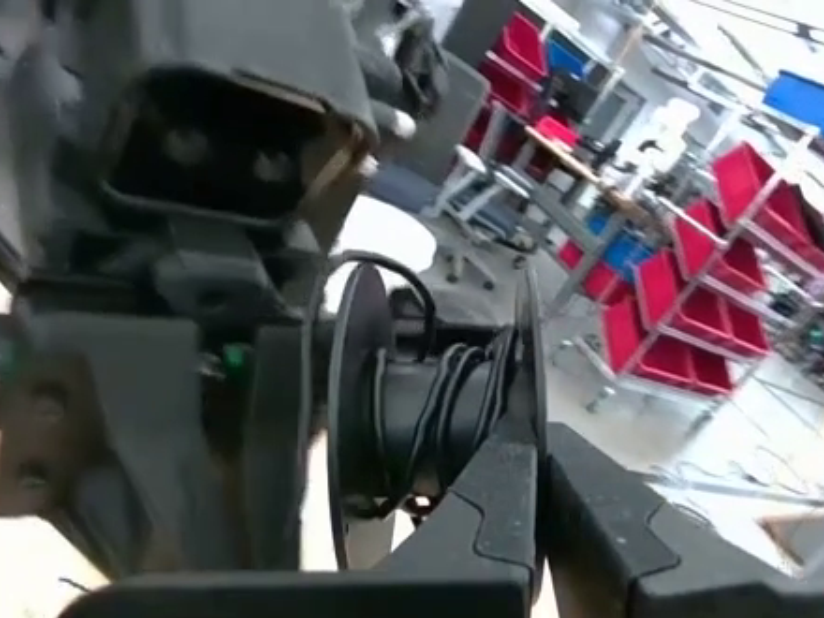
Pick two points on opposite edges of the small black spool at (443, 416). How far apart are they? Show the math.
Actual span ~ 4.0 cm
Endpoints: (328, 416), (545, 416)
Span in the image = 545 - 328 = 217 px
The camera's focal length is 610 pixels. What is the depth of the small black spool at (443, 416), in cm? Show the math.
Distance from the camera = focal length * actual span / span in the image = 610 * 4.0 / 217 = 11.2 cm
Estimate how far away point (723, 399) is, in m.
3.739
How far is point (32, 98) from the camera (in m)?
0.155
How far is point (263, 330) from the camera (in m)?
0.129
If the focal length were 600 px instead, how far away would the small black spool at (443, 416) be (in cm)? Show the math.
Distance from the camera = focal length * actual span / span in the image = 600 * 4.0 / 217 = 11.1 cm
